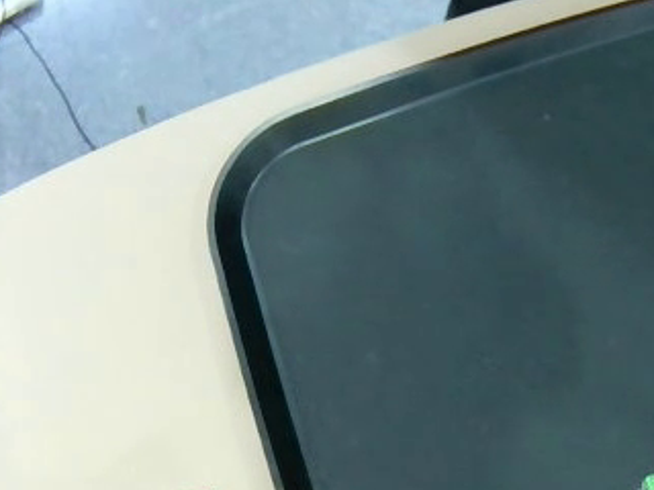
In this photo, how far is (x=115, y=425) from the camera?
0.35 m

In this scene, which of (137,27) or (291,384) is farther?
(137,27)

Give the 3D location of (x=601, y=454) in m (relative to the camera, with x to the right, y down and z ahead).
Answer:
(0.118, 0.091, 0.297)

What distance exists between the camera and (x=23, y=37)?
1668 millimetres

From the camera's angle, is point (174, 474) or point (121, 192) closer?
point (174, 474)

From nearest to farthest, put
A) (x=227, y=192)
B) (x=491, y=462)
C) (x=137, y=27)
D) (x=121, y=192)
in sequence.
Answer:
(x=491, y=462), (x=227, y=192), (x=121, y=192), (x=137, y=27)

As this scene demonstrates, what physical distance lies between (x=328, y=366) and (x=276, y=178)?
0.329ft

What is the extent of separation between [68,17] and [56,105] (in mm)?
247

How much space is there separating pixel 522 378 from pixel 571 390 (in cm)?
2.3

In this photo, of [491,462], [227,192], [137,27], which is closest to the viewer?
[491,462]

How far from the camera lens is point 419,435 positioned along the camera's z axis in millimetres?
317

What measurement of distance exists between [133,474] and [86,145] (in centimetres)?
127.3

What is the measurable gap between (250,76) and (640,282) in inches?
48.77

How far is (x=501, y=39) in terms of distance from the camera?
1.190 feet

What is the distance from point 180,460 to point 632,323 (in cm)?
22.2

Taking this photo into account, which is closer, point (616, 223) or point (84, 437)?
point (616, 223)

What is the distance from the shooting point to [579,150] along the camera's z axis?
346 mm

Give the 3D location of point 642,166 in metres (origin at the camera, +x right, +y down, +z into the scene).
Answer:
(0.152, -0.040, 0.337)

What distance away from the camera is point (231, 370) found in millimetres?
351

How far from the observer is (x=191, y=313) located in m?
0.36

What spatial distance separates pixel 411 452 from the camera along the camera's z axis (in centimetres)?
31.6

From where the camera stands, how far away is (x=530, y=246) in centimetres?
33.5

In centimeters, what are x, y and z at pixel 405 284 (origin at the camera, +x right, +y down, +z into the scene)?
(3.6, 1.8, 34.2)
